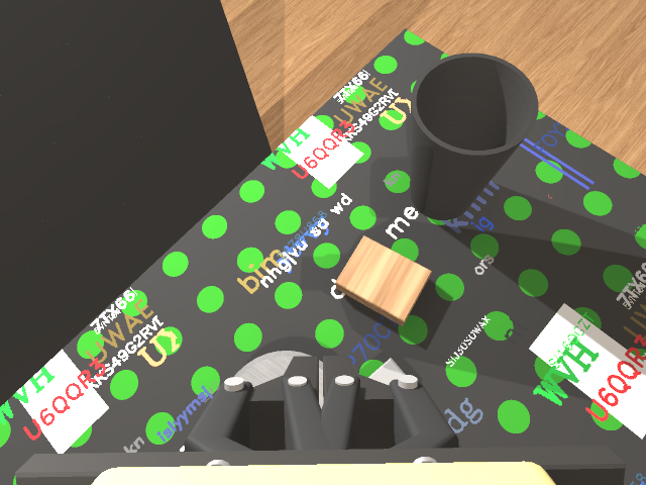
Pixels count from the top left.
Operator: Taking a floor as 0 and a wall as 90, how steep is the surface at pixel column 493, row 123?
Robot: 85°
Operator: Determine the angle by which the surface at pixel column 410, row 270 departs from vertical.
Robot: 90°
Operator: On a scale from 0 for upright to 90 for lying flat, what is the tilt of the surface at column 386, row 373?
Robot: 89°
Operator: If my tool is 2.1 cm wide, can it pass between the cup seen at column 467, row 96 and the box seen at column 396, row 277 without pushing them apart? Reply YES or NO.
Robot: YES
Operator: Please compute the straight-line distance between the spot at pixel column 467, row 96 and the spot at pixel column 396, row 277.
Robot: 13.0 cm
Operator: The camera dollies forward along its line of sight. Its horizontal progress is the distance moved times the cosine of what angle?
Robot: 69°
